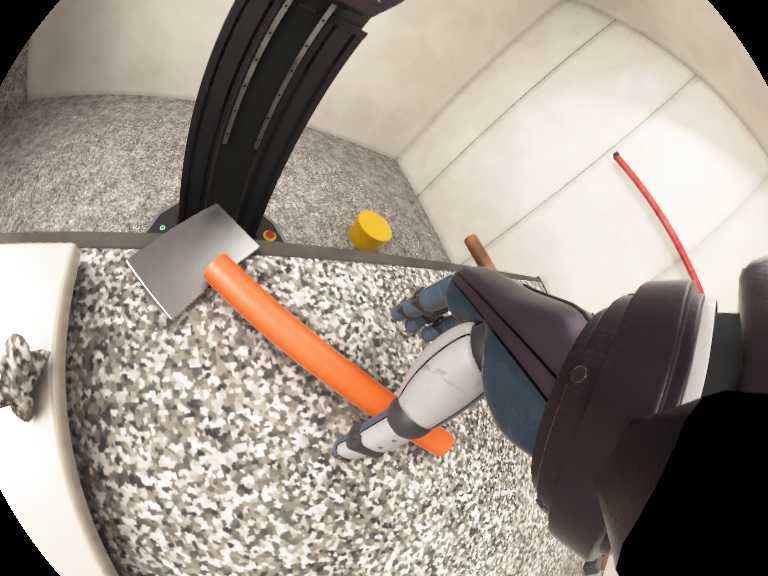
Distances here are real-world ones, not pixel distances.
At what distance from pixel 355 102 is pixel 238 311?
2.27 m

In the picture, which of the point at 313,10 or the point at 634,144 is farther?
the point at 634,144

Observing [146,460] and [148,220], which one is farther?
[148,220]

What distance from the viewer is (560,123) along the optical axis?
1.28m

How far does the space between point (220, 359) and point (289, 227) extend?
1219 millimetres

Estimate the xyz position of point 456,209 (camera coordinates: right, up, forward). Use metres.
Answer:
(0.590, 0.639, 2.009)

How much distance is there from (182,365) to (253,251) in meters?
0.09

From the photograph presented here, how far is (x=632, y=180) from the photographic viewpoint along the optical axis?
0.92m

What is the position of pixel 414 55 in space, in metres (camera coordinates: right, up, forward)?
(0.241, 1.835, 1.477)

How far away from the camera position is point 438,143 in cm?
212.1

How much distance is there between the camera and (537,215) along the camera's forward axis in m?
1.50

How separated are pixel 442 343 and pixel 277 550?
136 millimetres

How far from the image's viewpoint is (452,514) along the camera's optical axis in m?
0.14

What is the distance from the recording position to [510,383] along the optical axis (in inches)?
2.12

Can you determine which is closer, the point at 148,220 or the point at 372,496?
the point at 372,496

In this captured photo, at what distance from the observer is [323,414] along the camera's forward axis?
0.14 meters

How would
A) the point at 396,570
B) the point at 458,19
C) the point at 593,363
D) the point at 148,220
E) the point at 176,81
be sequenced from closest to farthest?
the point at 593,363 < the point at 396,570 < the point at 148,220 < the point at 176,81 < the point at 458,19

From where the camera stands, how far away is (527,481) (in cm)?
20.5

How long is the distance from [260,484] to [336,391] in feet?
0.23

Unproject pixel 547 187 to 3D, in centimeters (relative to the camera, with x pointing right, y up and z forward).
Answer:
(109.9, 67.6, 143.0)

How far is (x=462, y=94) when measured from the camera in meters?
1.88

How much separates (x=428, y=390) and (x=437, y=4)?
2.35 metres

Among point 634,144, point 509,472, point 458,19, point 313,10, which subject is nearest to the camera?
point 509,472
